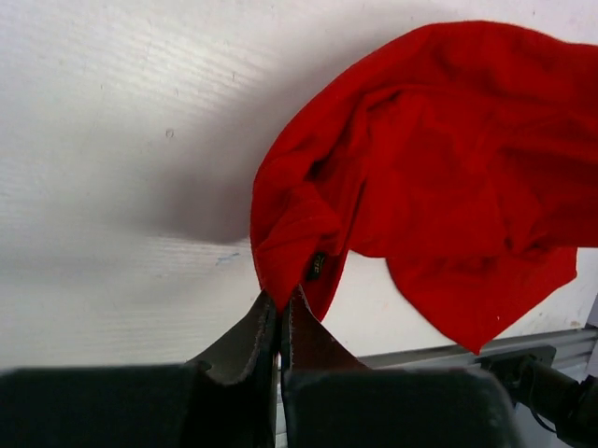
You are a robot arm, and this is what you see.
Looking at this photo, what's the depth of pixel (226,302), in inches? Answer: Approx. 9.2 inches.
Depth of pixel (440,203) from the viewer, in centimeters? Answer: Approx. 28.7 centimeters.
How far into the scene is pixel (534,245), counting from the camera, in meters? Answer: Approx. 0.409 meters.
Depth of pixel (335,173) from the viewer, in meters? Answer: Approx. 0.210 meters.
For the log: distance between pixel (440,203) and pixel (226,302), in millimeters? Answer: Approx. 179 millimeters.
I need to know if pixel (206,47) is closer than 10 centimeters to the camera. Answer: No.
